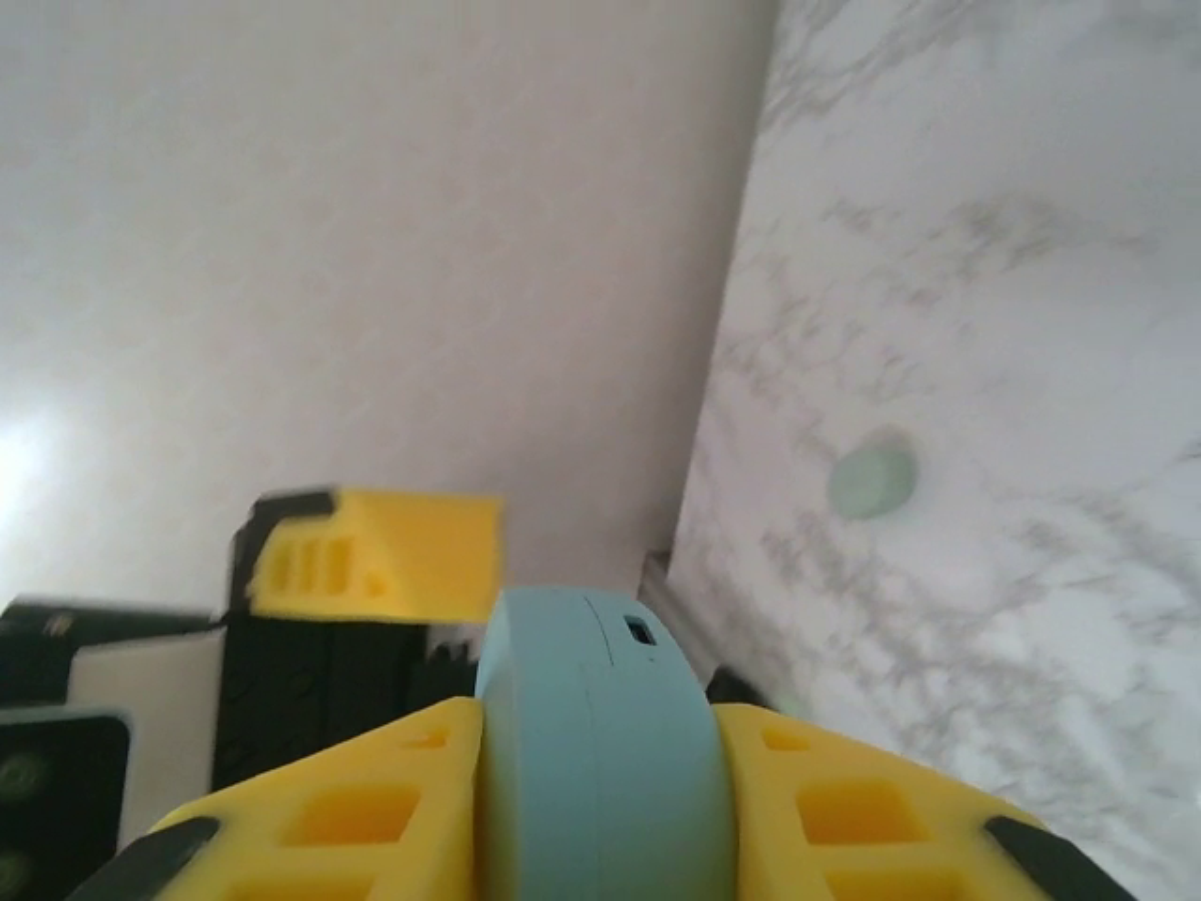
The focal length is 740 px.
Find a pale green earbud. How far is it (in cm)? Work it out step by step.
Pixel: (873, 475)
Edge pixels: (834, 509), (912, 451)
Apparent size = √((912 - 834)² + (509 - 451)²) = 97 px
Physical size ≈ 6.2 cm
Distance from the camera = focal length × physical size / apparent size = 740 × 6.2 / 97 = 47.3 cm
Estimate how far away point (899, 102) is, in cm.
49.2
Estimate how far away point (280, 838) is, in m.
0.062
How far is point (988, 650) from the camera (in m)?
0.387
